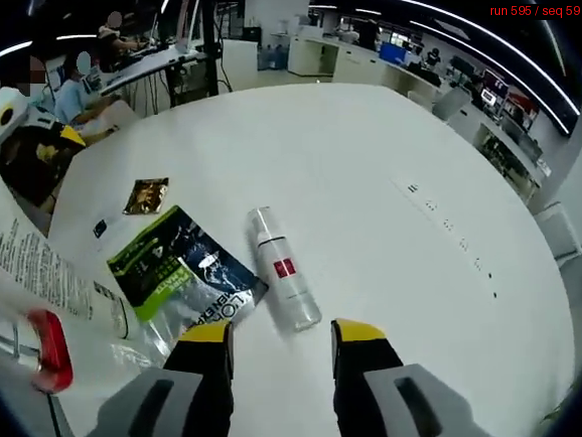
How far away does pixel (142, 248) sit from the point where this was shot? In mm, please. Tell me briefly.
196 mm.
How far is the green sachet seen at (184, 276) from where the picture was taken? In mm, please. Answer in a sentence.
The camera is 184 mm from the green sachet seen at (184, 276).
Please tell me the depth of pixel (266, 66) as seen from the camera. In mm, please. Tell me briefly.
Around 3002 mm.
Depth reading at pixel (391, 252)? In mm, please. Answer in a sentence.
Pixel (391, 252) sits about 229 mm away.
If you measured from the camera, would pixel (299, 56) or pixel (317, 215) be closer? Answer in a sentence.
It's pixel (317, 215).
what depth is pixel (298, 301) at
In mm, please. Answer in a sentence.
That's 159 mm.
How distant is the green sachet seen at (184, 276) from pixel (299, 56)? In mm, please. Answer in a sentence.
It comes to 3550 mm.
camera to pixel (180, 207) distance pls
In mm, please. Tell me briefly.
Around 239 mm.
